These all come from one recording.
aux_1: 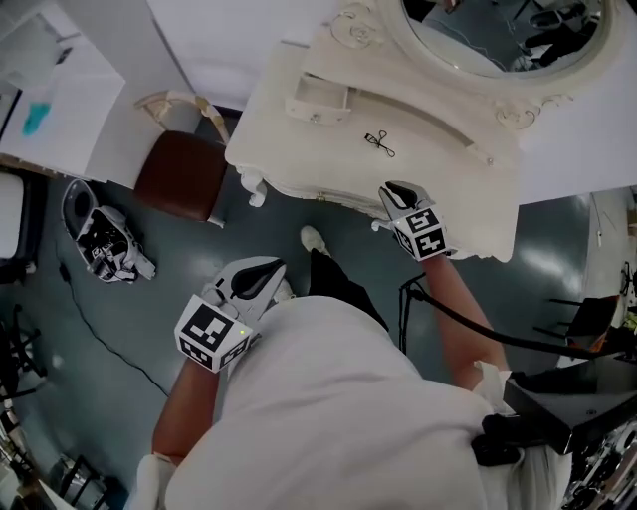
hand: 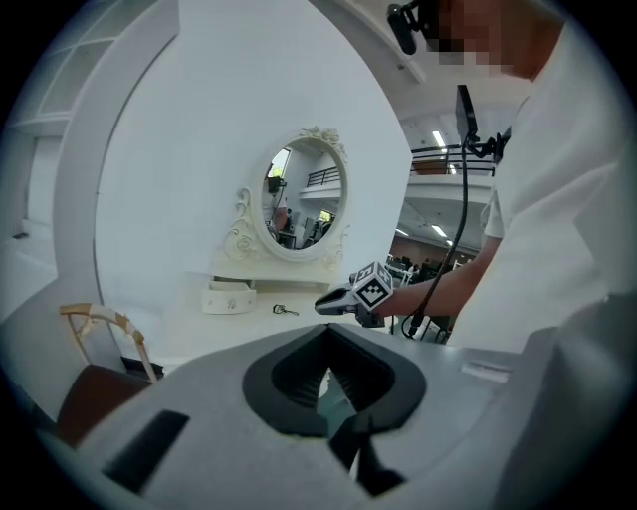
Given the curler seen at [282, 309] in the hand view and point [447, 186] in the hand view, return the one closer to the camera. curler seen at [282, 309] in the hand view
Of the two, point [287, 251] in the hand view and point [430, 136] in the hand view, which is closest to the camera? point [287, 251] in the hand view
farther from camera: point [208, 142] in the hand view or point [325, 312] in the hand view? point [208, 142] in the hand view
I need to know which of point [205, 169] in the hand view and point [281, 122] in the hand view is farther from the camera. point [281, 122] in the hand view
